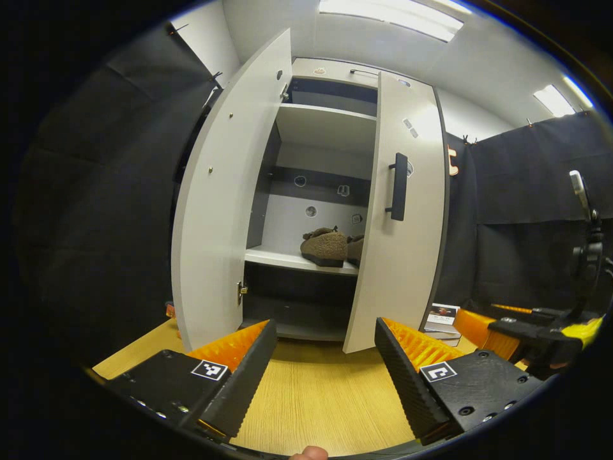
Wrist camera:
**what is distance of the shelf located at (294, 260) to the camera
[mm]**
Approx. 453 millimetres.

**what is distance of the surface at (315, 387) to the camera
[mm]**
Approx. 324 millimetres.

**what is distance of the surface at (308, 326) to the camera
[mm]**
Approx. 455 millimetres.

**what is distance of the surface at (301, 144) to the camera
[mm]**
Approx. 713 millimetres.

